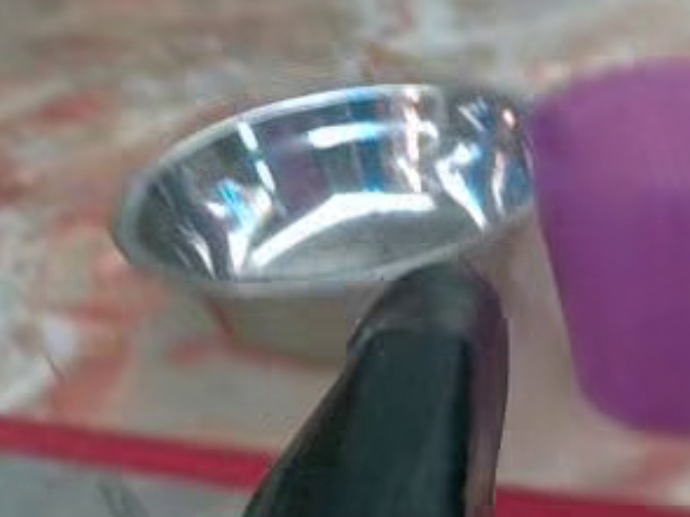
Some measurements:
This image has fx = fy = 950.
Quick one: depth of the point at column 183, row 352, in centimetres? Round it. Say it as you would aloud. thirty-three centimetres
So is the point at column 258, row 398 further from the camera than 50 centimetres, would you say? Return a boolean. false
depth from camera for the point at column 260, row 225
Answer in centimetres. Round it. Say it as you would aloud. thirty-six centimetres
I want the depth gap: how far behind the point at column 120, row 419 is the point at column 22, row 141, in centimetres? Round it. Say it as you would aloud. twenty-four centimetres
Checking: how far is the point at column 120, row 419 from the point at column 22, row 141, in centimetres? Round it. Say it as you would aloud. twenty-eight centimetres
Which of the point at column 330, row 246 and the point at column 174, row 471 is at the front, depth-wise? the point at column 174, row 471
